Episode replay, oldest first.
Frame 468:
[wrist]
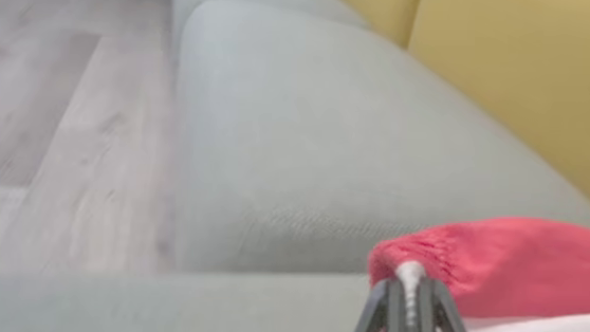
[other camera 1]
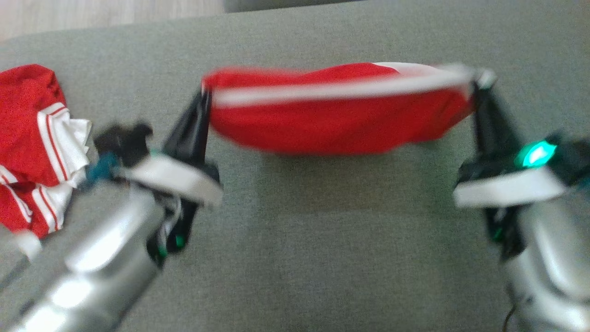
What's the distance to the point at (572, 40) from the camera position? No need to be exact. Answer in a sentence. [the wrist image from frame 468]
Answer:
The point at (572, 40) sits about 35 inches away.
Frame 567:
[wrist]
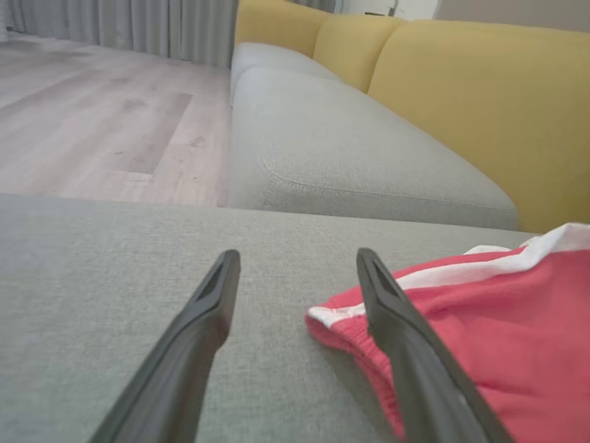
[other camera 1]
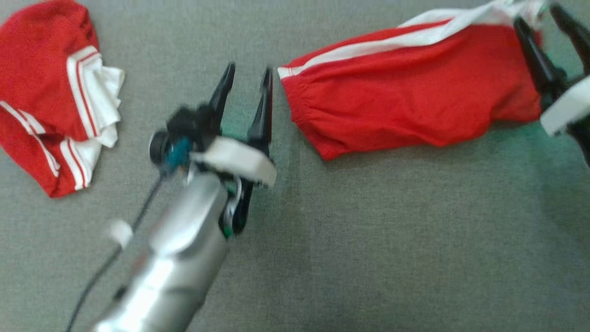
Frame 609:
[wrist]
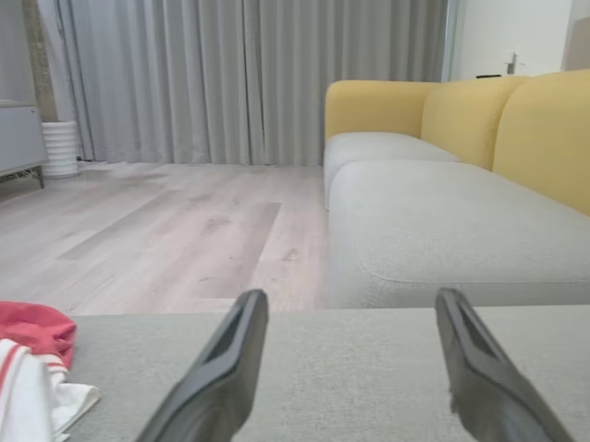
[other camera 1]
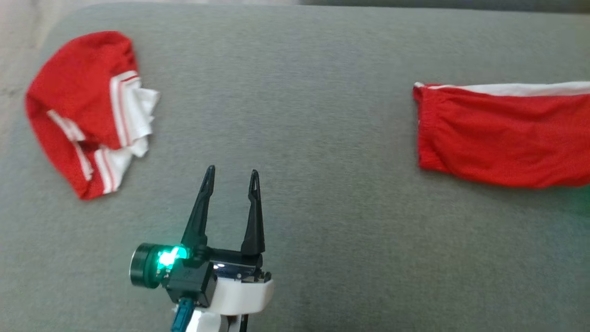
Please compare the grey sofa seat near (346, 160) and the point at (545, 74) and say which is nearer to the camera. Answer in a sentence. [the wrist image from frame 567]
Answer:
The grey sofa seat near (346, 160) is closest.
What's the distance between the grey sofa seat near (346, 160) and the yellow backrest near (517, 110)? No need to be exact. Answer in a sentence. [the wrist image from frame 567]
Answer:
I'd say 19 inches.
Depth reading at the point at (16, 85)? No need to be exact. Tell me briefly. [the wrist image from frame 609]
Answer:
Estimated at 124 inches.
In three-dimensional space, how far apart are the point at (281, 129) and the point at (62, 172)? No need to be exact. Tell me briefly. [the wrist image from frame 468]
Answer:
Roughly 29 inches.
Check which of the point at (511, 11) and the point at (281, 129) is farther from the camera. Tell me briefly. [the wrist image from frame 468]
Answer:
Probably the point at (511, 11).
